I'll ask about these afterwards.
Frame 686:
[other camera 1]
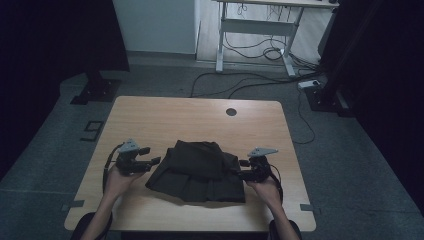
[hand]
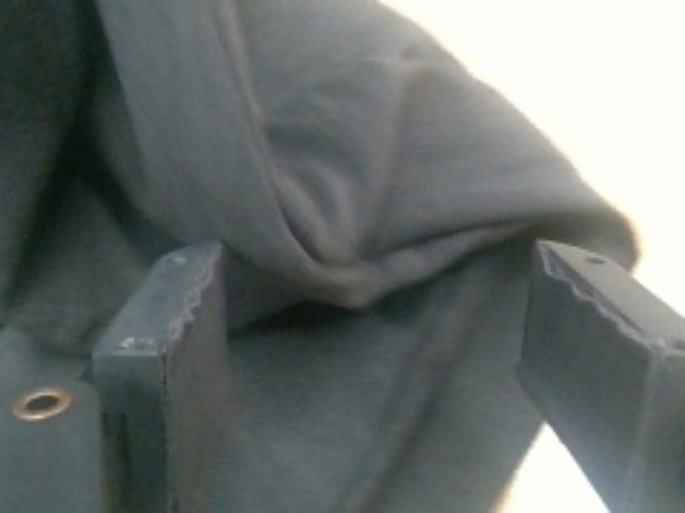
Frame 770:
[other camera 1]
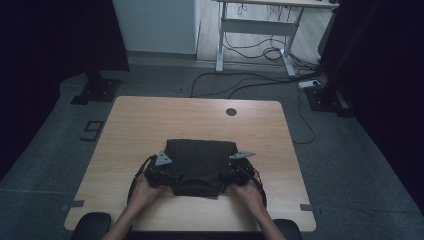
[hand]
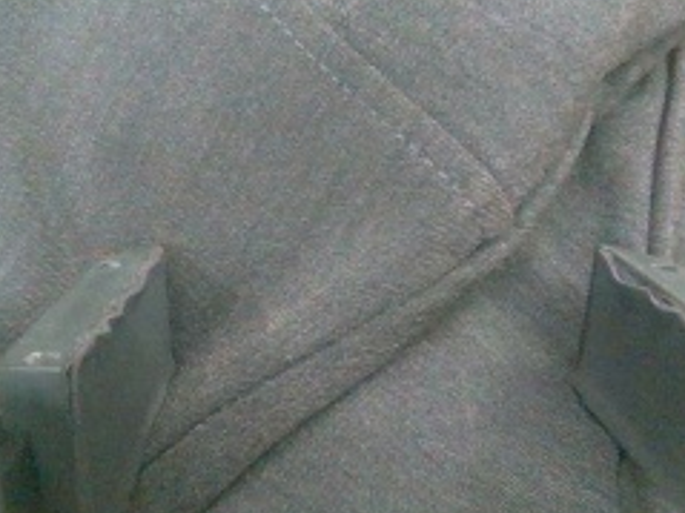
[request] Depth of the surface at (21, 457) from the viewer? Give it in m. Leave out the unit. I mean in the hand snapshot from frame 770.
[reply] 0.06
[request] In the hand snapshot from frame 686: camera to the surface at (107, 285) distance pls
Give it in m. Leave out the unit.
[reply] 0.15
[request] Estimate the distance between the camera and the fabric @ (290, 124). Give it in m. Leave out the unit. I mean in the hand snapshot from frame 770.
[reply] 0.11
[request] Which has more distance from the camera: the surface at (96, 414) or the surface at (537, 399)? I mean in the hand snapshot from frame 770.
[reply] surface at (537, 399)
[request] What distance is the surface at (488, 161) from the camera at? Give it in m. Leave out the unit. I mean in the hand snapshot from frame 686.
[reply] 0.14
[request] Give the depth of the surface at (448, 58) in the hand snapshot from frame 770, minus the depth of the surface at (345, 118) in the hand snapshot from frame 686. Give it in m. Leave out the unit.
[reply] -0.03
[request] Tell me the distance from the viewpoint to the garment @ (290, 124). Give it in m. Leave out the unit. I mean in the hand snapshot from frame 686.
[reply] 0.14
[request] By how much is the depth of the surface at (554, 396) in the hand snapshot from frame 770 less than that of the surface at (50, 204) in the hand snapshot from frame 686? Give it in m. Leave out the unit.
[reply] 0.05
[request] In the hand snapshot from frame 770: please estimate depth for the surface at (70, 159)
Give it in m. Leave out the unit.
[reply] 0.12
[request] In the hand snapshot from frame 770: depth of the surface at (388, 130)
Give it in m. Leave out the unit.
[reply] 0.11
